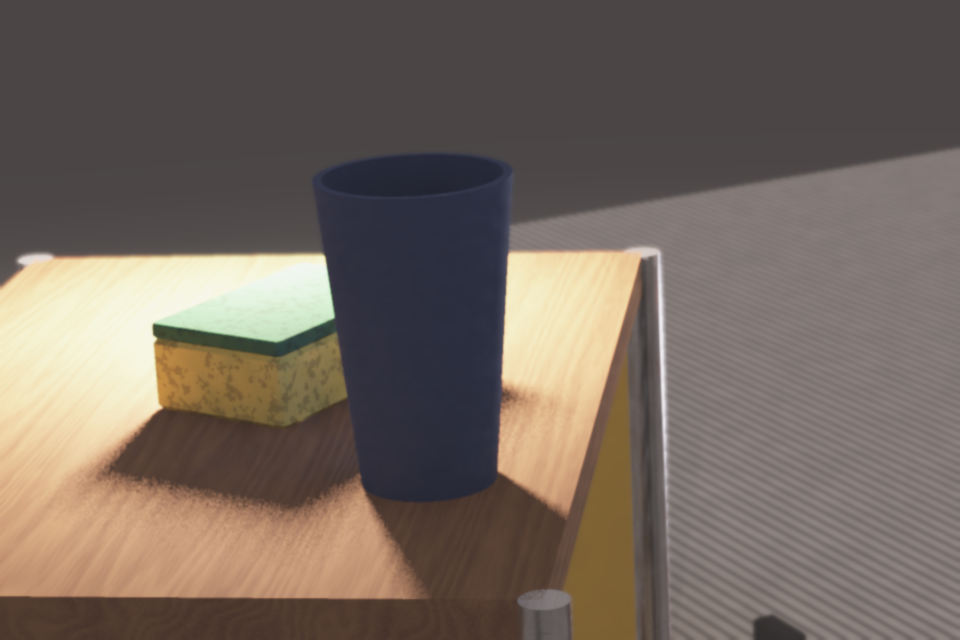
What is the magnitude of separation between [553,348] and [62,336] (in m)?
0.208

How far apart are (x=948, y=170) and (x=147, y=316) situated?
5.798 m

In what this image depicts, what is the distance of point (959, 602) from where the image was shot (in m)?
3.991

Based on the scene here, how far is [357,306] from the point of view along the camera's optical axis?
0.847m

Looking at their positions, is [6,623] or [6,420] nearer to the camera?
[6,623]

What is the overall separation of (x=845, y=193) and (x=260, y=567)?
5.821 metres

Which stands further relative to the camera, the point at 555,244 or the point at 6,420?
the point at 555,244

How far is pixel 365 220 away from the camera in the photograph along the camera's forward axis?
0.832m

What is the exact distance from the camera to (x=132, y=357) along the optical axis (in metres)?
1.042

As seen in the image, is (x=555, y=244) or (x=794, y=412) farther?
(x=555, y=244)

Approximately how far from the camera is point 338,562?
816 millimetres

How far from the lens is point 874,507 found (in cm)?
440.1

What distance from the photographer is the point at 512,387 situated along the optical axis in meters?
0.981

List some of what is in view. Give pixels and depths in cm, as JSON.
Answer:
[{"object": "sponge", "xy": [254, 352], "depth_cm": 94.1}]

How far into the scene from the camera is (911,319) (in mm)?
5453

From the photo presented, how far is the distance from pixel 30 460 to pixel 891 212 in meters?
5.538

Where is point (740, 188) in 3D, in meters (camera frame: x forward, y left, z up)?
(6.643, -0.667, 0.337)

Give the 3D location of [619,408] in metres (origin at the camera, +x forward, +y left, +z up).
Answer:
(3.578, -0.192, -0.122)
